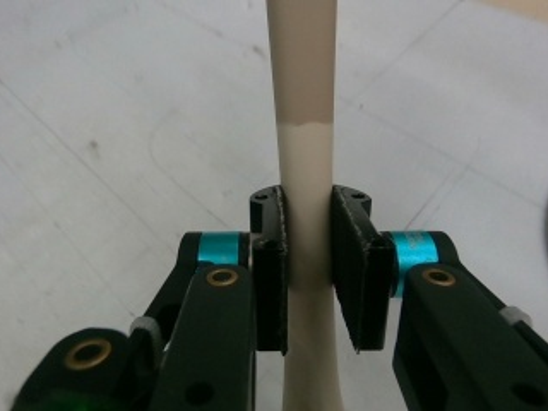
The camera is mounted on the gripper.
distance from the handle at pixel (302, 77) to point (101, 291) (inches)	5
point (410, 208) camera depth (inches)	7
more distant: point (538, 21) or point (218, 288)	point (538, 21)
range to point (218, 62) (inches)	9
nearer the camera, the handle at pixel (302, 77) or point (101, 291)	handle at pixel (302, 77)
closer one (point (273, 120), point (428, 290))	point (428, 290)
range point (410, 208) to point (538, 21) (inches)	7
